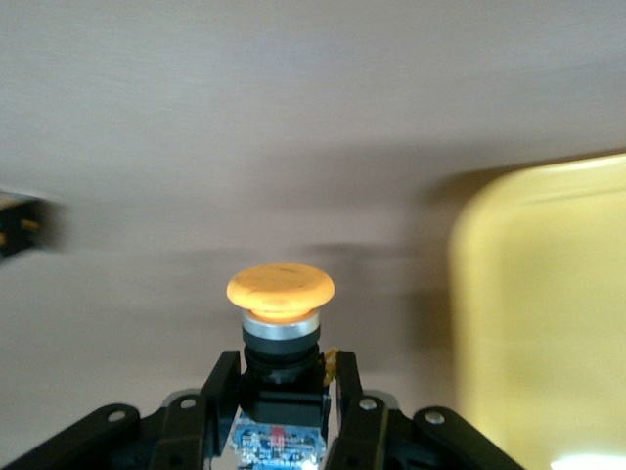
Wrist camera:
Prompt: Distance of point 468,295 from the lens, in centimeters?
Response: around 20 cm

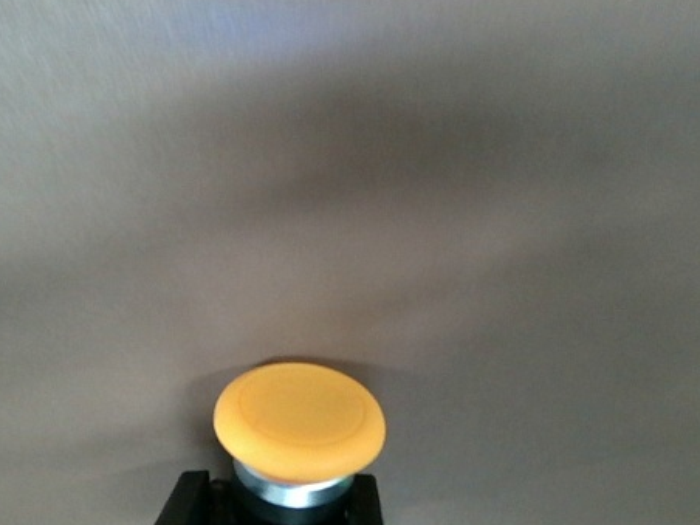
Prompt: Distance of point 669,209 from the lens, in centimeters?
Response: around 14 cm

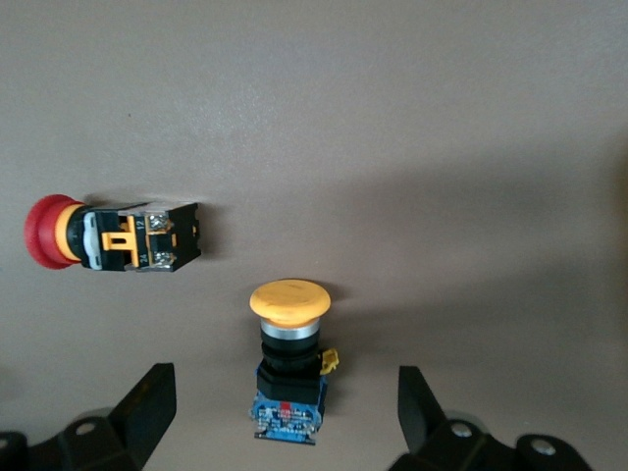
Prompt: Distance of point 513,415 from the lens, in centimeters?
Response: around 20 cm

